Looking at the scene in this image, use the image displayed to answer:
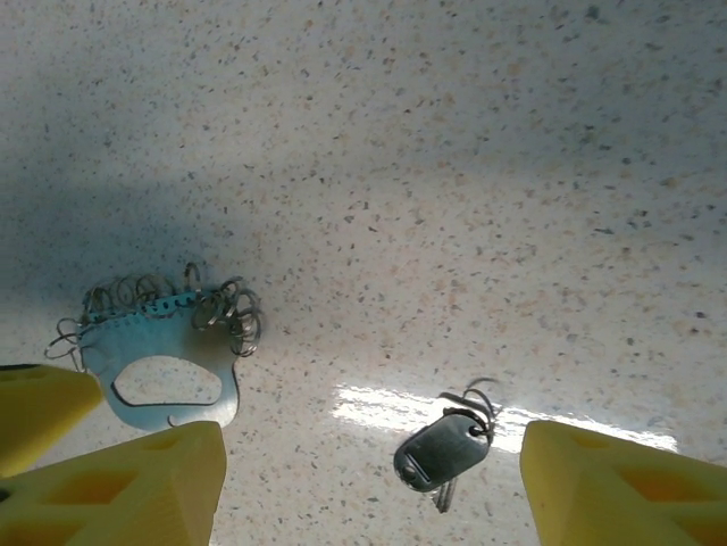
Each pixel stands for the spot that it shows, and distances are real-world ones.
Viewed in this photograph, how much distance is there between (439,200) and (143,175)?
0.174 metres

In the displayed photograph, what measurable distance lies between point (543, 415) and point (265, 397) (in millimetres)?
135

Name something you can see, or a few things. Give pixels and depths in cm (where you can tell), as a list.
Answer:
- keys (443, 452): 18.2 cm
- keyring (160, 364)

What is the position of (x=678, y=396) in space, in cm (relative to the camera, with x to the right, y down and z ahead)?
(10.1, 3.8, 14.2)

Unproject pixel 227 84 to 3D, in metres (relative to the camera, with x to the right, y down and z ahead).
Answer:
(-0.065, -0.091, 0.210)

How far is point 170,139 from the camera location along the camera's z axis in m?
0.234

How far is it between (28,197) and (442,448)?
32.3 centimetres

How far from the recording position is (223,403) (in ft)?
0.807

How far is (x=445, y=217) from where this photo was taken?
0.170 metres

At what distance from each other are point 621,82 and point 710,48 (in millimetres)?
22

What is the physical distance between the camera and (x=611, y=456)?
0.235 feet

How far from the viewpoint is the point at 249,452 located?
9.53 inches

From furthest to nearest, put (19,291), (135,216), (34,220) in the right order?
(19,291) → (34,220) → (135,216)

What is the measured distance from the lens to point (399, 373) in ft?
0.624

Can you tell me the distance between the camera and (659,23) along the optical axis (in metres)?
0.130

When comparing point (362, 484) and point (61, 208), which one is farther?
point (61, 208)

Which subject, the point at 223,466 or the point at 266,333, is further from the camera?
the point at 266,333

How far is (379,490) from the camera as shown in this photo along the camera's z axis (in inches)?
8.04
